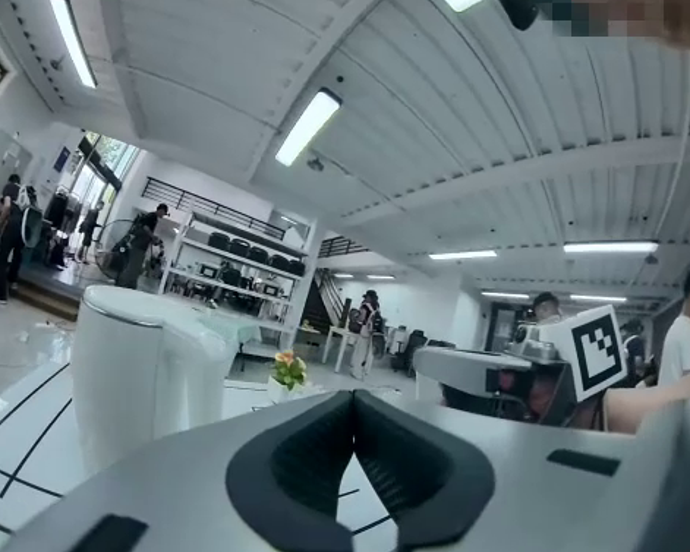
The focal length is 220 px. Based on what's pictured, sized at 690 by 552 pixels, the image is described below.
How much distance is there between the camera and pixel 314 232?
12.834 ft

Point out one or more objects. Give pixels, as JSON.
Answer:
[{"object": "kettle", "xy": [138, 366]}]

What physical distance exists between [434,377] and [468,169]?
2588mm

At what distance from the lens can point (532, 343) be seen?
15.7cm

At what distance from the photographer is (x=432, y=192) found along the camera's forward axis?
2534mm

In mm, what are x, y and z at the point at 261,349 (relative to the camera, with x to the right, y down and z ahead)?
(-1185, 1026, 2916)

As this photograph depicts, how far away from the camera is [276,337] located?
397.7 cm

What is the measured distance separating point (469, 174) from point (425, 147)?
587mm

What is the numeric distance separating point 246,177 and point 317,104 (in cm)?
216.0

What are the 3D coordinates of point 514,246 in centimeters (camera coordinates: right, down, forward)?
(288.3, -53.3, 318.3)

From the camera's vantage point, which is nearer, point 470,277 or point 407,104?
point 407,104

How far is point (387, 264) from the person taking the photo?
5.05 metres

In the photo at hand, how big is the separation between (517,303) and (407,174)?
4.37m

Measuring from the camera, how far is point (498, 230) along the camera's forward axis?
2.92 metres

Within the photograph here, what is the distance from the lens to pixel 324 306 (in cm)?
541.2

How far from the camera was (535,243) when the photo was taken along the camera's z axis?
283.7cm

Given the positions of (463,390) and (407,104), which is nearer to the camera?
(463,390)

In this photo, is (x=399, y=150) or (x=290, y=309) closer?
(x=399, y=150)
